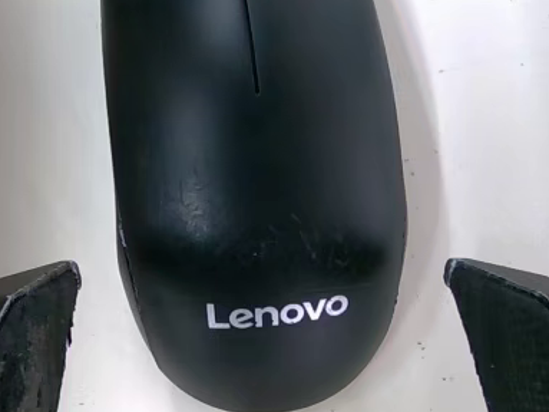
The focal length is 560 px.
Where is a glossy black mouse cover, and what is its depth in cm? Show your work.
Location: (255, 145)
Endpoints: (113, 165), (399, 143)
Apparent size = sqrt((399 - 113)^2 + (165 - 143)^2) = 287 px
Physical size: about 5.7 cm
Depth = focal length * physical size / apparent size = 560 * 5.7 / 287 = 11.1 cm
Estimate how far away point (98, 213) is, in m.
0.12
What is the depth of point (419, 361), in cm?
12.2
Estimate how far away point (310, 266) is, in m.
0.10
